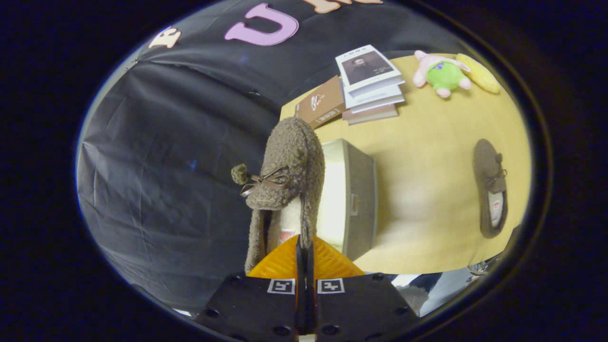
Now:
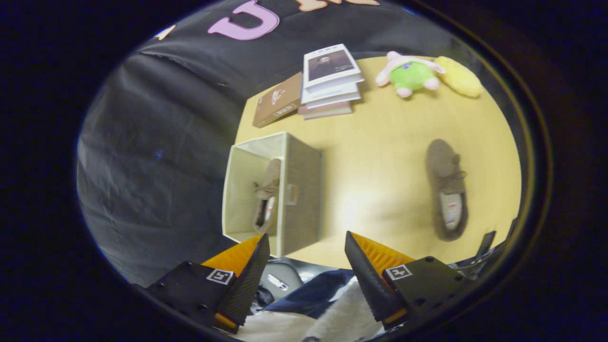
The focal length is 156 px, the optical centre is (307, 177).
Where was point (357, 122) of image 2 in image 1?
[404, 125]
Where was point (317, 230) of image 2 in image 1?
[371, 238]
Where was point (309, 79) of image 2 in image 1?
[350, 82]
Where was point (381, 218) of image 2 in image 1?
[434, 220]
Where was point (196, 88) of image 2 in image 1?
[226, 98]
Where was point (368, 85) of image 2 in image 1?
[407, 87]
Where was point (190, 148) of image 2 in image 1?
[227, 158]
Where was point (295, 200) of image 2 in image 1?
[356, 210]
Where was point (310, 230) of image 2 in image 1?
[367, 238]
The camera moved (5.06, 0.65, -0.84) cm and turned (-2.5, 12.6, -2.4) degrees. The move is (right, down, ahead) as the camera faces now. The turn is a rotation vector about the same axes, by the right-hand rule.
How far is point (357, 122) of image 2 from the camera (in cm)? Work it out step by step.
Match in image 1: (404, 125)
Lens distortion: too large to triangulate
Estimated depth ≈ 39.8 cm
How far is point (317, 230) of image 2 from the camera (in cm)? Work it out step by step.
Match in image 1: (371, 238)
Lens distortion: too large to triangulate
Estimated depth ≈ 38.1 cm
